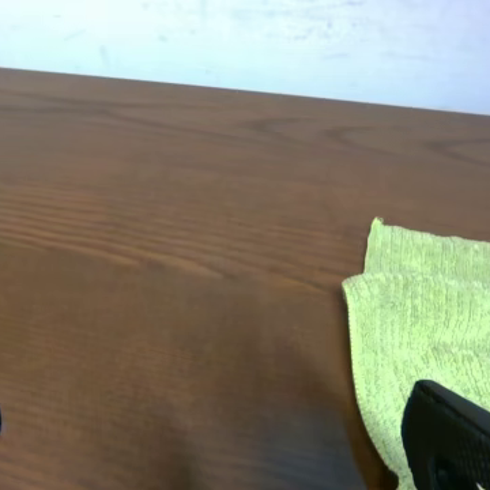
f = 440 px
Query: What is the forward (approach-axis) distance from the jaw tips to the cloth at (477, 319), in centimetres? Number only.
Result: 17.3
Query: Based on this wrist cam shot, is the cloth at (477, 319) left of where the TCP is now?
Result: no
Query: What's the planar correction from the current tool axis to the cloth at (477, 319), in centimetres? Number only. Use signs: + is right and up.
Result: [18.7, -10.2]
